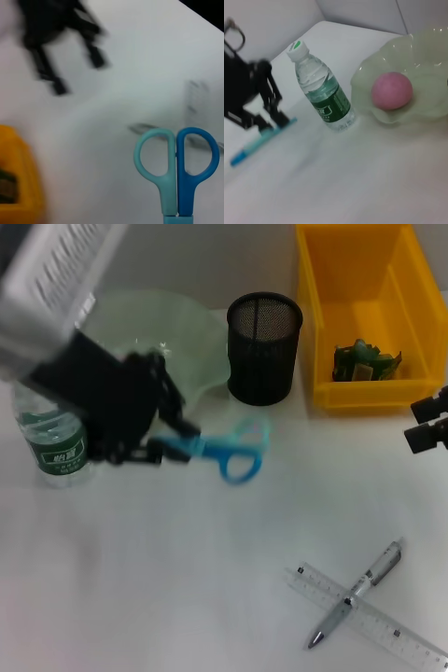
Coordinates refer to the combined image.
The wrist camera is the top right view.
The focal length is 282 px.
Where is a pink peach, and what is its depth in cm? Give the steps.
Pixel: (391, 91)
Endpoints: (371, 94), (412, 88)
Size in the image = √((412 − 371)² + (94 − 88)²) = 41 px
True size ≈ 6.4 cm
Distance = focal length × true size ÷ size in the image = 282 × 6.4 ÷ 41 = 44.0 cm
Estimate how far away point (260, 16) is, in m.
0.856
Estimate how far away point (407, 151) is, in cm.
41.5
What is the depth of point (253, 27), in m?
0.859
